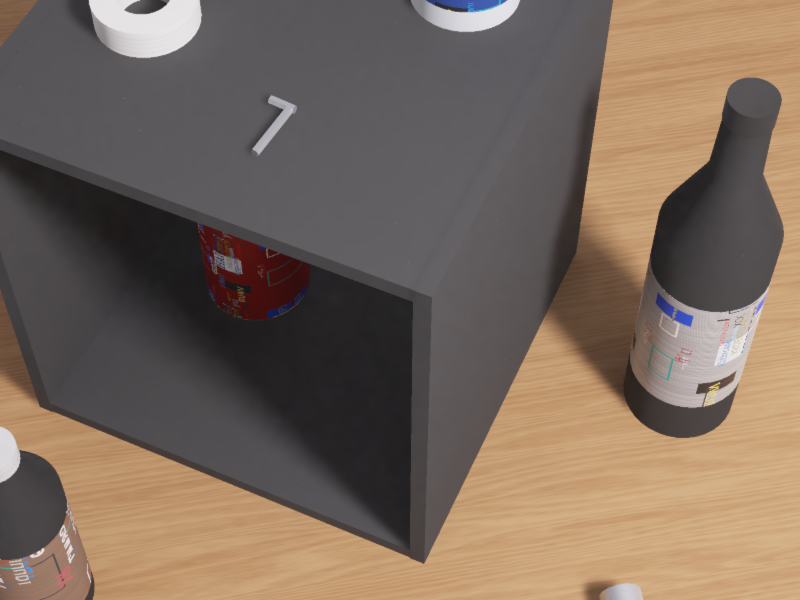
From the camera's point of view, is the bottle seen at (708, 275) more than 0.6 m away? Format: JSON
=> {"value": true}
Which has the lower depth value, the hex key seen at (276, 123) or the point at (223, 351)? Format: JSON
=> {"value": "hex key seen at (276, 123)"}
Give me the direct distance from the hex key seen at (276, 123) to the bottle seen at (708, 275). Answer in metres. Format: JSON
=> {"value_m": 0.28}
Guess how far the point at (695, 77) is from the lens. Answer in metres. Format: JSON
=> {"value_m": 1.32}
What is the depth value of the point at (403, 530) in metres? Format: JSON
=> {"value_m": 1.07}
Depth reading at the point at (509, 373) in metres? Format: JSON
=> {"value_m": 1.13}
How far away does the point at (320, 489) sit from the point where this was shot in metres? Format: JSON
=> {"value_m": 1.09}
